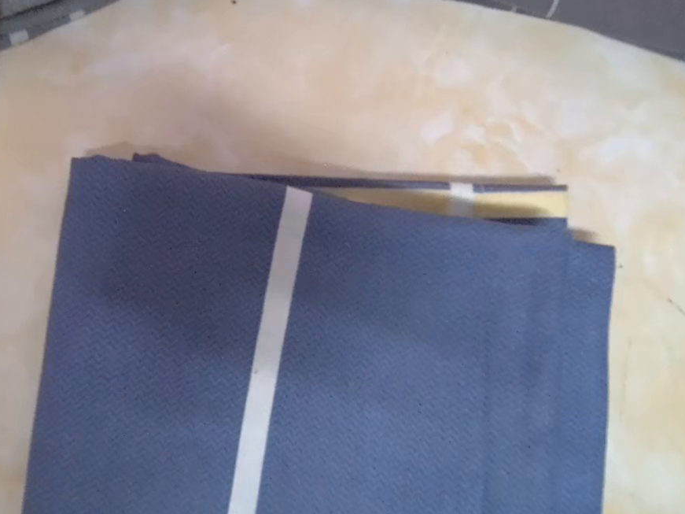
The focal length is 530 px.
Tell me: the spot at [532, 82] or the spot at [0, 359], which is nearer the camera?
the spot at [0, 359]
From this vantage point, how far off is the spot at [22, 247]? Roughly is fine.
18 cm
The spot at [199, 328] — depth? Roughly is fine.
16 cm
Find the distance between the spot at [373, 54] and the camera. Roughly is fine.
22 cm
